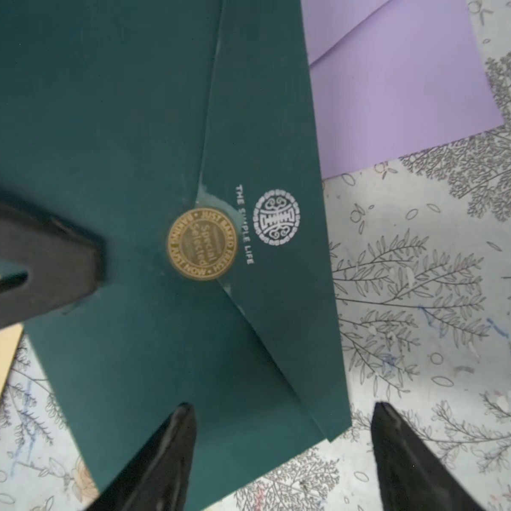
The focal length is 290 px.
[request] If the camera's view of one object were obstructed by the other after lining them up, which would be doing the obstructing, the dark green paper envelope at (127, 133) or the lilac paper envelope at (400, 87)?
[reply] the dark green paper envelope
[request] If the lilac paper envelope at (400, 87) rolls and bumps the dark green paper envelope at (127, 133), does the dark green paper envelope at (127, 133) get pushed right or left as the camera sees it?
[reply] left
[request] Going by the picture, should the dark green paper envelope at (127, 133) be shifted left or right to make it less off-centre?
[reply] right
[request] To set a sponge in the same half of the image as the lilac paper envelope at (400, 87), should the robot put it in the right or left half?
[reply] right
